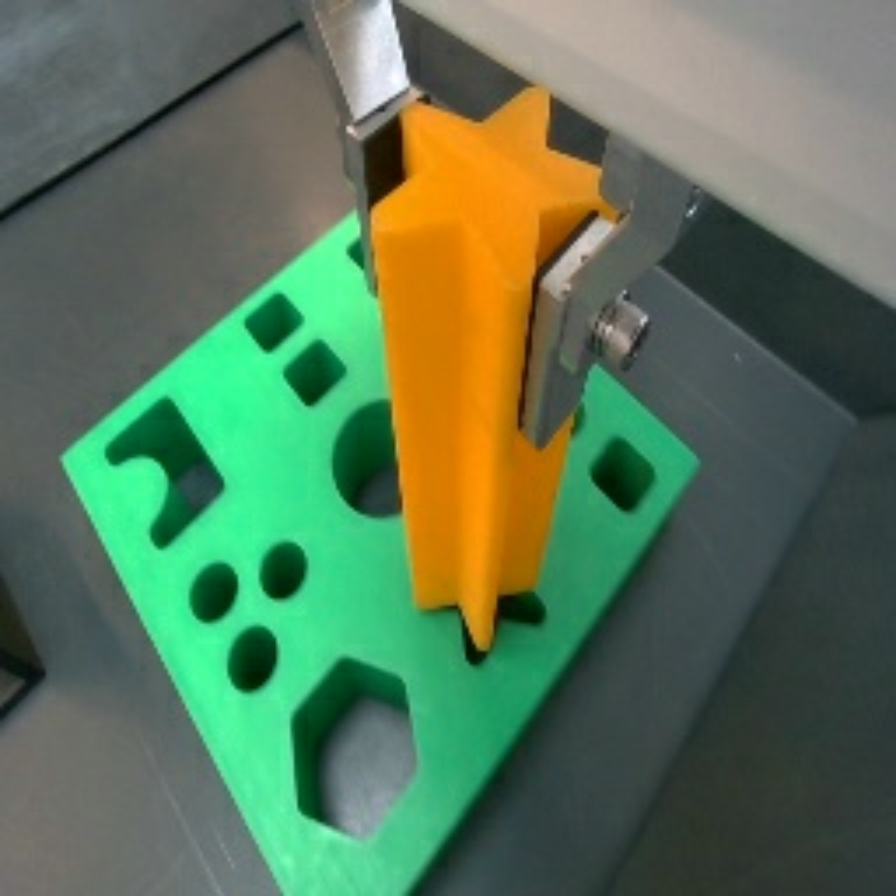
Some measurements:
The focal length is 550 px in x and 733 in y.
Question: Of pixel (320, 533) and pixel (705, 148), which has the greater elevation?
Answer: pixel (705, 148)

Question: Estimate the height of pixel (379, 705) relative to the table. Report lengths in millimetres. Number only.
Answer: 0

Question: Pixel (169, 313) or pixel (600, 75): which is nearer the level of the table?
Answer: pixel (169, 313)

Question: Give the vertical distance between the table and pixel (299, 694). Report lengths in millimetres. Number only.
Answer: 50

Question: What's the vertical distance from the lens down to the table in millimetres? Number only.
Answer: 284

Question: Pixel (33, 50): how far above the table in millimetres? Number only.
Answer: 51

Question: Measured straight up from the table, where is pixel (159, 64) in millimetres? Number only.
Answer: 21

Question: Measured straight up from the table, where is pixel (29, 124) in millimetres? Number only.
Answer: 27

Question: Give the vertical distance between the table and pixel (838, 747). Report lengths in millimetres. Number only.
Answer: 54

